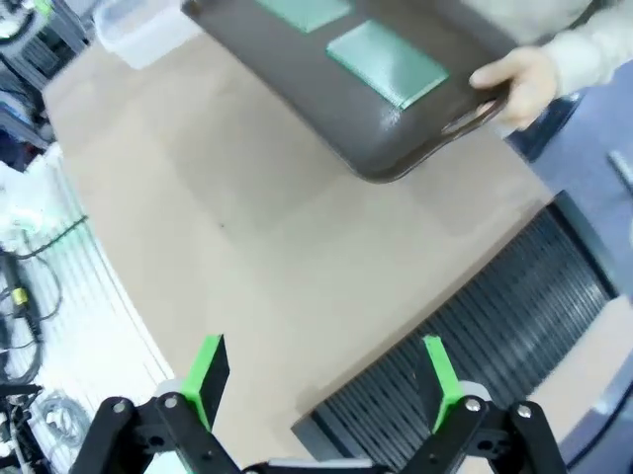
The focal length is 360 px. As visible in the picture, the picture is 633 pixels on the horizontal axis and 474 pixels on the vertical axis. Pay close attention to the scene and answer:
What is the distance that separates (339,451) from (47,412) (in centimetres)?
68.7

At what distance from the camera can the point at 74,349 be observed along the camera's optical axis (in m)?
0.619

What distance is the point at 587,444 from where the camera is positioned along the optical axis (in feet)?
3.593

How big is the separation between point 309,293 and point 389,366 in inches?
5.53

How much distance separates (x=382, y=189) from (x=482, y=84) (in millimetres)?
208

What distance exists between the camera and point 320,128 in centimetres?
34.2

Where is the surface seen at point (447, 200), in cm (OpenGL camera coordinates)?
(18.3, 6.4, -46.9)

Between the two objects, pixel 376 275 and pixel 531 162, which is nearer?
pixel 376 275

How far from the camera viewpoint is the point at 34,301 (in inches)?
25.66

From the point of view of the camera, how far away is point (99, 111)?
570mm

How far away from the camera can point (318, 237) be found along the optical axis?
0.477 m

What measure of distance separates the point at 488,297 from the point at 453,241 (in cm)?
9.0

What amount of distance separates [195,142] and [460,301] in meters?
0.456

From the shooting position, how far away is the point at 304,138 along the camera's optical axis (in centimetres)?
50.9

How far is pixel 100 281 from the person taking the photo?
2.105 ft

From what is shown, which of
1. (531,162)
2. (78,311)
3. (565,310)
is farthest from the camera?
(531,162)

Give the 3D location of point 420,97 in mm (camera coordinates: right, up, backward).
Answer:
(110, 157, -339)

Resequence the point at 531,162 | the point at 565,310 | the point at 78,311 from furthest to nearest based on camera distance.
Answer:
the point at 531,162
the point at 78,311
the point at 565,310

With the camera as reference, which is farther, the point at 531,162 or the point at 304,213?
the point at 531,162

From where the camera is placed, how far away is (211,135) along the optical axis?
20.73 inches

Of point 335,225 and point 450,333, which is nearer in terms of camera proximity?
point 450,333

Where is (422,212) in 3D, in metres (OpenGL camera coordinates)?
(0.146, 0.046, -0.469)

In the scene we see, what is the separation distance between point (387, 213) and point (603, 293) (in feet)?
1.176
